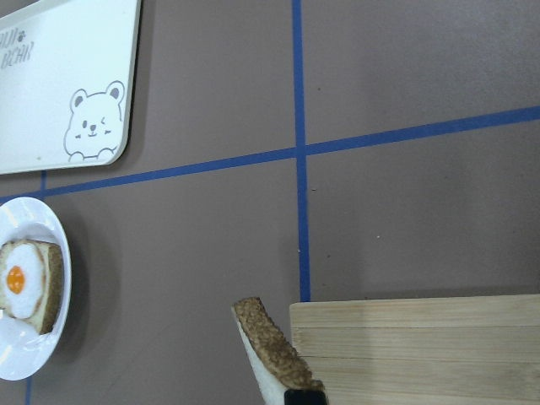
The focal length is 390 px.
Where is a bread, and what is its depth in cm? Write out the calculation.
Location: (32, 253)
Endpoints: (31, 240), (31, 325)
Span in pixels = 325 - 240 = 85 px
Actual span: about 10.6 cm
Distance = focal length * actual span / span in pixels = 390 * 10.6 / 85 = 48.6 cm
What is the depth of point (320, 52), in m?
0.373
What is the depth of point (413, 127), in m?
0.324
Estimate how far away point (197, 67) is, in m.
0.444
